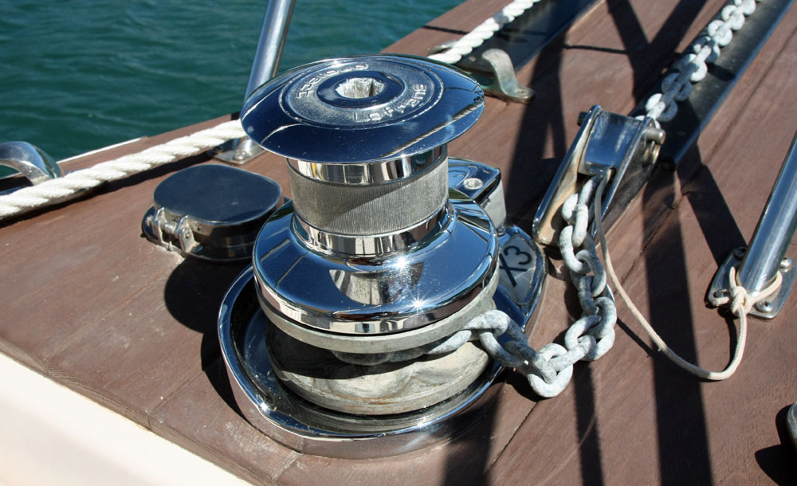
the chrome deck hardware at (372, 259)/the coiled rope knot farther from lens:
coiled rope knot
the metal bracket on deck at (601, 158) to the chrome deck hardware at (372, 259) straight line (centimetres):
29
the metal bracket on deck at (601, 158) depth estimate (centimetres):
92
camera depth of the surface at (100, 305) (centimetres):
91
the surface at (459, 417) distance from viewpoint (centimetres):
77
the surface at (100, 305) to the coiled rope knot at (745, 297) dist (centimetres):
54
